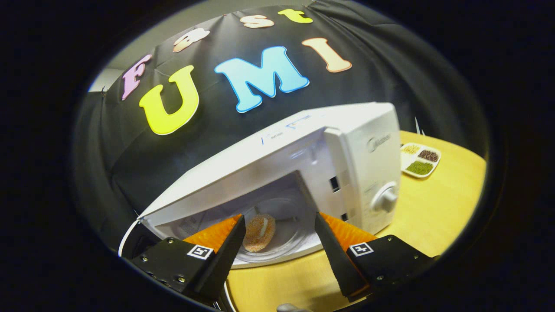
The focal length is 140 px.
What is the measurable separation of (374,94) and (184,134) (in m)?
0.91

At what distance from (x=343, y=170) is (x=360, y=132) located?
1.73 inches

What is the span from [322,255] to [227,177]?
0.760 ft

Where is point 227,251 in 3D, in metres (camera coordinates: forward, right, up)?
(0.077, -0.038, -0.078)

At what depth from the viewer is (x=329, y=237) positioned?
0.302ft

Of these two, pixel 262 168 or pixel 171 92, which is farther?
pixel 171 92

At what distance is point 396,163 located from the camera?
4.21 inches

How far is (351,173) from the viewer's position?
0.11 meters

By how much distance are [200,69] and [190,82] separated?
82 mm

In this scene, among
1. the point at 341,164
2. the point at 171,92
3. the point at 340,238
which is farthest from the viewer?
the point at 171,92

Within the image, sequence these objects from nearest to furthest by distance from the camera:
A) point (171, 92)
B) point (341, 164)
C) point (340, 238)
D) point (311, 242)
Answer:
point (340, 238)
point (341, 164)
point (311, 242)
point (171, 92)

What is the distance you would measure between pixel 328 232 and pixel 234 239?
0.08 meters

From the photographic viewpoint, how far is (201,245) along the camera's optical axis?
0.07 meters

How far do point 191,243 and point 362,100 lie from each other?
0.74 meters

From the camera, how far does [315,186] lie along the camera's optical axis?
13.1 cm

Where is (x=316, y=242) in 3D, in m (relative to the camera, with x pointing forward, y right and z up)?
(0.189, 0.064, -0.161)

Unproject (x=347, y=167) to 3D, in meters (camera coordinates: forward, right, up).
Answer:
(0.111, 0.061, -0.008)

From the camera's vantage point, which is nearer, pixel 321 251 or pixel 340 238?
pixel 340 238

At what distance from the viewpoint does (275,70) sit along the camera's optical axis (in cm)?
45.8

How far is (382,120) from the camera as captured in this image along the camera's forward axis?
8.9 cm

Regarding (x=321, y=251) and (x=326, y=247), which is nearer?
(x=326, y=247)

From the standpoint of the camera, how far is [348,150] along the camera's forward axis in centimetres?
10.0

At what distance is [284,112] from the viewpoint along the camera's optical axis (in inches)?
19.66
